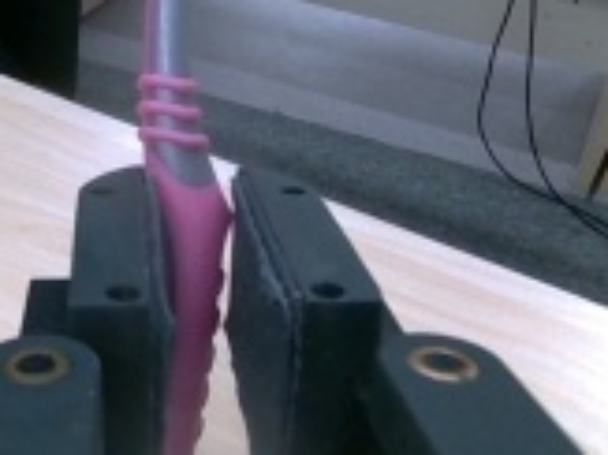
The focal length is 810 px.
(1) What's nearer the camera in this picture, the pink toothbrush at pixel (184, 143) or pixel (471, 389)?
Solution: The nearer one is pixel (471, 389).
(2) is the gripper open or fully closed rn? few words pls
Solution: Partly open
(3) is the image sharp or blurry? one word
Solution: Blurry
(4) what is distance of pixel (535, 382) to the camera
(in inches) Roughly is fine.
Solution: Somewhere near 15 in.
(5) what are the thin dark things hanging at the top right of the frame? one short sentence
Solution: They are black cables.
